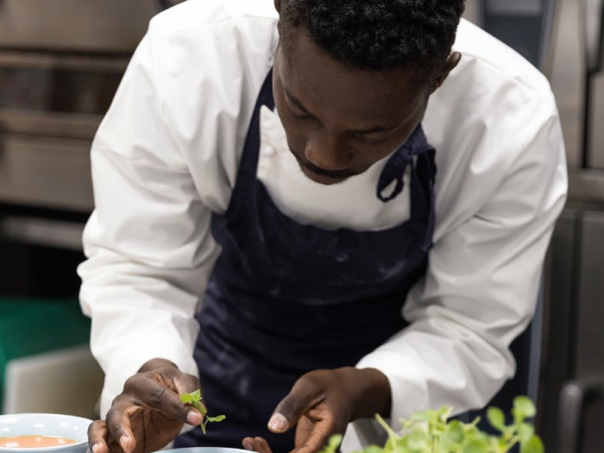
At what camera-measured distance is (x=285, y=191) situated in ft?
5.07

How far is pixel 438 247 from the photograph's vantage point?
160 centimetres

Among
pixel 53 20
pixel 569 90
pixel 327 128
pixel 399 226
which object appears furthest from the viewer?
pixel 53 20

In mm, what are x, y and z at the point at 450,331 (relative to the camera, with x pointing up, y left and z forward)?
(-139, -196, 1564)

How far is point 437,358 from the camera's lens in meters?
1.53

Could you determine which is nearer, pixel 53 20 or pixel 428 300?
pixel 428 300

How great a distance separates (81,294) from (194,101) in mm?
307

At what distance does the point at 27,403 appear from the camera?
284 cm

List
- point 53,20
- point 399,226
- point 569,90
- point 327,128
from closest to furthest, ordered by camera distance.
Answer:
1. point 327,128
2. point 399,226
3. point 569,90
4. point 53,20

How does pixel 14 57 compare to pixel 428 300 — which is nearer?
pixel 428 300

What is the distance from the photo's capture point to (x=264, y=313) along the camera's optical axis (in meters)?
1.66

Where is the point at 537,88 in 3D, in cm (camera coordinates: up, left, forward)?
(18, -31, 156)

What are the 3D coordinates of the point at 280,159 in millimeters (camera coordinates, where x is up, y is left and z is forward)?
(85, 26, 1513)

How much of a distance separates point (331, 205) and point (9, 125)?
1.61m

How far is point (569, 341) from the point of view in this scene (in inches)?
88.8

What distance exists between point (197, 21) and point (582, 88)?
3.07ft

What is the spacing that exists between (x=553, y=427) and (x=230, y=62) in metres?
1.11

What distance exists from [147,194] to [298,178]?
19 centimetres

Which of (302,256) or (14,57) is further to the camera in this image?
(14,57)

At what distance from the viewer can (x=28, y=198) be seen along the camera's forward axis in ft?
9.48

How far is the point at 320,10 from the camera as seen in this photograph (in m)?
1.21

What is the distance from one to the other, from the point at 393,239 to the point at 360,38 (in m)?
0.43

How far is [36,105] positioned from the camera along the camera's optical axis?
2925 mm
